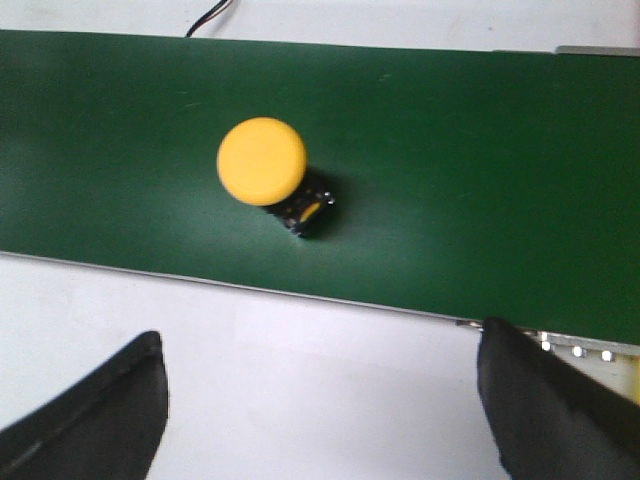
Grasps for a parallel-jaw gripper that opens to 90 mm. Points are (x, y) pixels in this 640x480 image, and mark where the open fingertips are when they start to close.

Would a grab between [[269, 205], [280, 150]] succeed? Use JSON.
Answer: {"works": false, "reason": "too_narrow"}

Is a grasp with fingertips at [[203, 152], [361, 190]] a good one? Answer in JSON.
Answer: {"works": true}

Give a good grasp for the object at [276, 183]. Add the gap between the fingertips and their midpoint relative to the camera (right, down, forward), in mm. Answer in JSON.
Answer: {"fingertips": [[231, 222], [324, 134]], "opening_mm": 59, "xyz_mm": [-21, -23, 225]}

